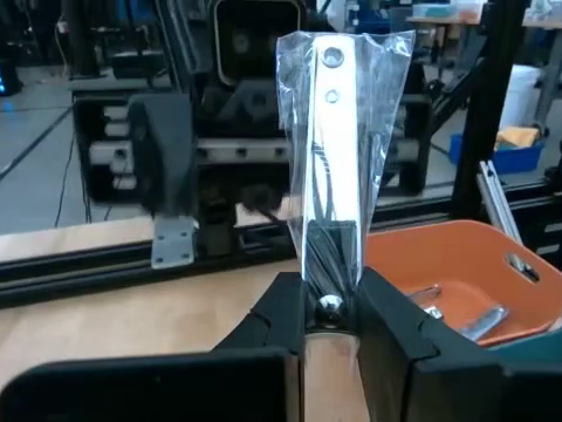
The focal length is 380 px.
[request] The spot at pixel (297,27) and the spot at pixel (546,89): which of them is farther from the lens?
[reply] the spot at pixel (546,89)
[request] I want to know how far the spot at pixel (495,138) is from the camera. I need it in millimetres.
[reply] 503 mm
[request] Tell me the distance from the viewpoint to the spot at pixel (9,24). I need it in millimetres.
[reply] 4804 mm
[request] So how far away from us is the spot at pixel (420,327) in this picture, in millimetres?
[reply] 68 mm
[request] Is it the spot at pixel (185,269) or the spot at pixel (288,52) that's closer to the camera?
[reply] the spot at pixel (288,52)
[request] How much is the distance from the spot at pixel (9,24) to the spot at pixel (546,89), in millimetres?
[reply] 6072 mm
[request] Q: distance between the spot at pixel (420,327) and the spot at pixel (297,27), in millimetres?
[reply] 174 mm
